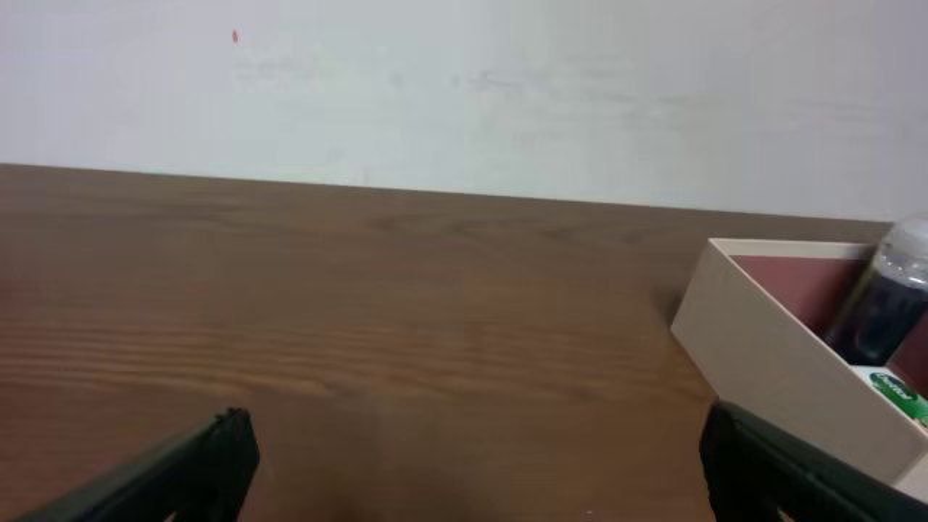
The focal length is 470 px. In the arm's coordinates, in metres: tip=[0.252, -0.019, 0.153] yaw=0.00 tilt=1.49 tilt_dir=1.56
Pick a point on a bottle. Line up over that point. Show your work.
Bottle: at (880, 312)
Spot straight below the gripper: below the picture
Offset right in the picture: about 0.325 m
Offset up in the picture: about 0.219 m
Picture right, in the arm's axes = (cos(yaw), sin(yaw)) = (cos(0.00), sin(0.00)) = (1.000, 0.000)
Picture up, in the arm's axes = (-sin(yaw), cos(yaw)) = (0.000, 1.000)
Move = offset right * picture right + offset up * picture up = 0.325 * (1.000, 0.000) + 0.219 * (0.000, 1.000) = (0.325, 0.219) m
Target = tip + move = (0.252, -0.019) + (0.325, 0.219) = (0.577, 0.200) m
Distance to move = sqrt(0.325^2 + 0.219^2) = 0.392 m
Lined up before the move (within 0.02 m)? 0.392 >= 0.02, so no
